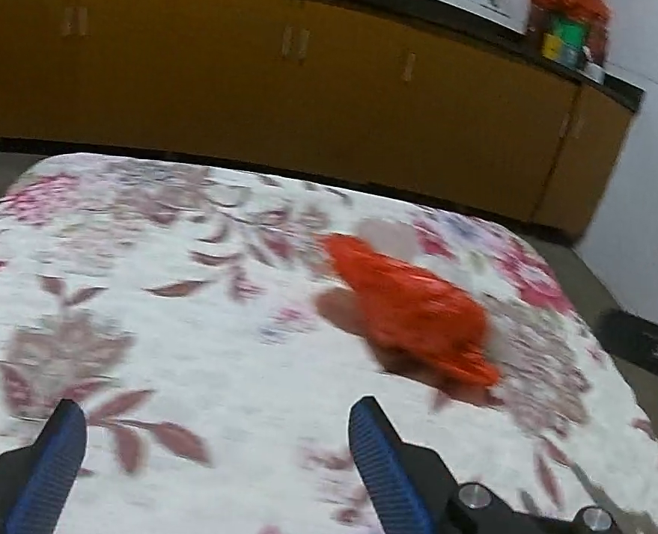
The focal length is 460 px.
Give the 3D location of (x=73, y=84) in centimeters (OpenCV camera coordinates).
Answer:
(-86.5, -67.5, 135.7)

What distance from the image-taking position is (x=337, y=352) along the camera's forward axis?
0.276 meters

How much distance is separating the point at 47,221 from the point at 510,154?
5.921 feet

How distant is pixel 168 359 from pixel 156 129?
1.490 meters

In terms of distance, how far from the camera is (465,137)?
1704mm

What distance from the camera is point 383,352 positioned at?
0.941 ft

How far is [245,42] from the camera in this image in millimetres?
1401

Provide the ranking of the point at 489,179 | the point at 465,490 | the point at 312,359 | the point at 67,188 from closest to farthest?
1. the point at 465,490
2. the point at 312,359
3. the point at 67,188
4. the point at 489,179

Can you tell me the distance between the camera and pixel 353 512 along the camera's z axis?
18.8 centimetres

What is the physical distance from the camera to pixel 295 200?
1.387 feet

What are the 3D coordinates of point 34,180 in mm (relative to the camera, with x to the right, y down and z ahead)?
(-265, -85, 354)

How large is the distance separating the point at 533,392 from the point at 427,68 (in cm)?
149.2

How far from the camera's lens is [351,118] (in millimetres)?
1610

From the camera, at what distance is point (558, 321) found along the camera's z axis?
38.6 centimetres

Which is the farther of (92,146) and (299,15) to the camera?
(92,146)

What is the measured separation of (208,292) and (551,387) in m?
0.257

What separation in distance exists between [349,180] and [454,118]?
47.9 cm

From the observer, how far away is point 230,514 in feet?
0.558

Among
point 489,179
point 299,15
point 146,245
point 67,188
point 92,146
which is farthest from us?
point 489,179

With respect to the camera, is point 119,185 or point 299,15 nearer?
point 119,185

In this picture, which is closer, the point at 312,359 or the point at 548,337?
the point at 312,359

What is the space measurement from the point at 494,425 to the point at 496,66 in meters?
1.645

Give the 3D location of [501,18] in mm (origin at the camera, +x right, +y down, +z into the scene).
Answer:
(933, -1220, 1949)
